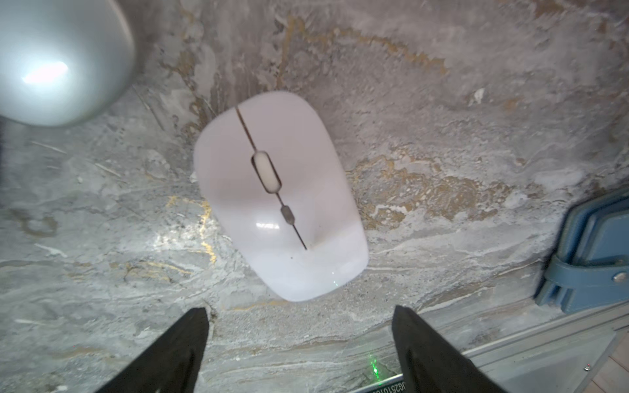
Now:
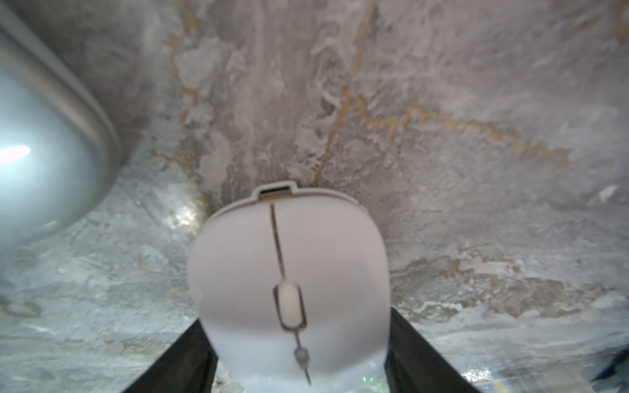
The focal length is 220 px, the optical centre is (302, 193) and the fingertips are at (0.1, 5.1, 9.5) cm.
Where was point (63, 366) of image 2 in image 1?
[68, 301]
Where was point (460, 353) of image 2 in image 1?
[417, 265]
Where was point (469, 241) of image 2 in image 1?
[396, 140]
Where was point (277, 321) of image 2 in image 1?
[261, 185]
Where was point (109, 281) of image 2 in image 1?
[120, 189]
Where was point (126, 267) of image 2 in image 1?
[135, 174]
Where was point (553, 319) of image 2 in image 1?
[479, 222]
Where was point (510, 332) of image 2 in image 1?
[451, 238]
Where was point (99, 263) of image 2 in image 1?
[112, 170]
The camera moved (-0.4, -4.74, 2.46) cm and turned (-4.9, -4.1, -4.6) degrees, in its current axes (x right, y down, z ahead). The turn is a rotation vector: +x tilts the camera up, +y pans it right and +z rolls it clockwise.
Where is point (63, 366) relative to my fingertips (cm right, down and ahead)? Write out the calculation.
In image 1: (68, 301)
Lens distortion: small
Corrected for the turn = (68, 301) rotated by (4.9, 4.1, 4.6) degrees = (100, 256)
Shift in y = 256 − 366 = -110 px
Pixels from centre = 256 − 193 = 63 px
Depth = (focal length × move down − pixels from centre × move ahead) ÷ shift = (220 × (-4.74) − 63 × 2.46) ÷ (-110) = (-1042.8 − 154.98) ÷ (-110) = -1197.78 ÷ (-110) = 10.9 cm
Right of the camera ≈ -11.8 cm
Down from the camera ≈ 8.1 cm
From the fingertips = (right, down, depth) − fingertips = (-11.8, 8.1, 10.9) − (0.1, 5.1, 9.5) = (-11.9, 3.0, 1.4) cm
Between the fingers? no
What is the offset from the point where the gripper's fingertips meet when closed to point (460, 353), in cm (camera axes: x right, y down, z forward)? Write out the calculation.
In image 1: (417, 265)
Lens distortion: small
Corrected for the turn = (417, 265) rotated by (4.9, 4.1, 4.6) degrees = (429, 257)
Shift in y = 257 − 353 = -96 px
Pixels from centre = 257 − 193 = 64 px
Depth = (focal length × move down − pixels from centre × move ahead) ÷ shift = (220 × (-4.74) − 64 × 2.46) ÷ (-96) = (-1042.8 − 157.44) ÷ (-96) = -1200.24 ÷ (-96) = 12.5 cm
Right of the camera ≈ 9.0 cm
Down from the camera ≈ 8.5 cm
From the fingertips = (right, down, depth) − fingertips = (9.0, 8.5, 12.5) − (0.1, 5.1, 9.5) = (8.9, 3.4, 3.0) cm
Between the fingers? no
